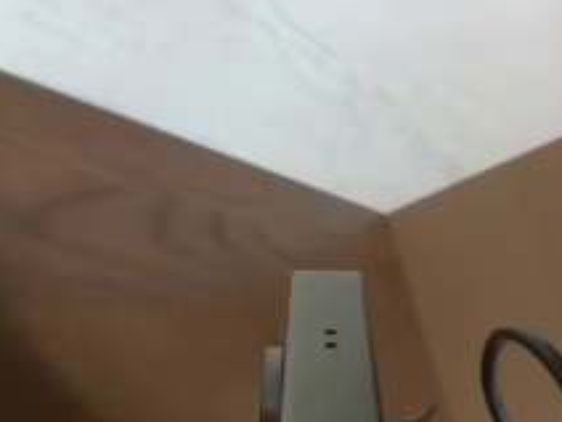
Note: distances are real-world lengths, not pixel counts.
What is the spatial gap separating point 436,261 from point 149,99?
1.839ft

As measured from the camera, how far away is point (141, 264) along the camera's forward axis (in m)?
0.635

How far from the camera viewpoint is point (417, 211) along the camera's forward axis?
3.763 ft

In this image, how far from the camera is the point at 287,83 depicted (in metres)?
0.719

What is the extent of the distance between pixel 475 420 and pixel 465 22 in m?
0.562

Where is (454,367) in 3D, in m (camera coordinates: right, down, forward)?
(0.223, 0.200, 1.089)

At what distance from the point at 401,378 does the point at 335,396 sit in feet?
3.013

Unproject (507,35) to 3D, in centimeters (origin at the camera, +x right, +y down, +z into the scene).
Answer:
(20.1, -15.4, 74.7)

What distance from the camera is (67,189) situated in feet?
1.945

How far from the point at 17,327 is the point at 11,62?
0.598 feet

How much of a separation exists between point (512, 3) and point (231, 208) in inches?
12.01

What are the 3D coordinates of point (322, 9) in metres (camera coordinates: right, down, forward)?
(0.031, -0.146, 0.623)

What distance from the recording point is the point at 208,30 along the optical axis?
60.8 centimetres

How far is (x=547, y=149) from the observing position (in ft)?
3.508

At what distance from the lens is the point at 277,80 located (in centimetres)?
70.9

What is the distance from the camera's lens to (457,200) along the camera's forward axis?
1.123m

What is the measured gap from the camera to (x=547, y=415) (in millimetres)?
1018

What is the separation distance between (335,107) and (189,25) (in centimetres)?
23.4
